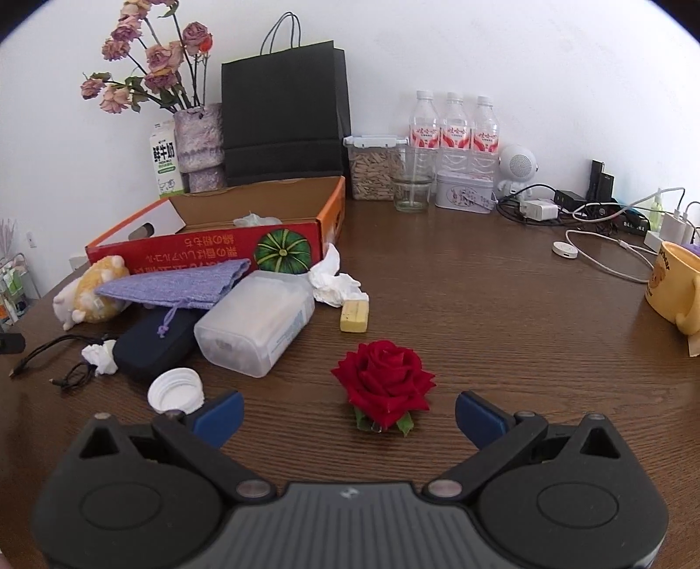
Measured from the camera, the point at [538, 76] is 457 mm away.
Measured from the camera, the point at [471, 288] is 317 mm away.
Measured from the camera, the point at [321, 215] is 302 mm away.
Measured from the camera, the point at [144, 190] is 771 mm away.
